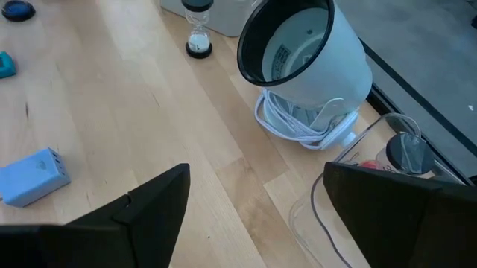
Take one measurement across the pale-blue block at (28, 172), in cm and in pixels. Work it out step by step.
True size ≈ 4.8 cm
Edges: (22, 159), (40, 197)
Apparent size = √((40 − 22)² + (197 − 159)²) = 42 px
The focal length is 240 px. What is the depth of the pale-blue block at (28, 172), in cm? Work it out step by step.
Distance = focal length × true size ÷ apparent size = 240 × 4.8 ÷ 42 = 27.4 cm
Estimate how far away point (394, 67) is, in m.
1.729
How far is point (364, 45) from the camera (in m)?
1.812
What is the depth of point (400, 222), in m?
0.064
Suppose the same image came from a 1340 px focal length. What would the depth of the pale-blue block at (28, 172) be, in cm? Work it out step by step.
Distance = focal length × true size ÷ apparent size = 1340 × 4.8 ÷ 42 = 153.1 cm
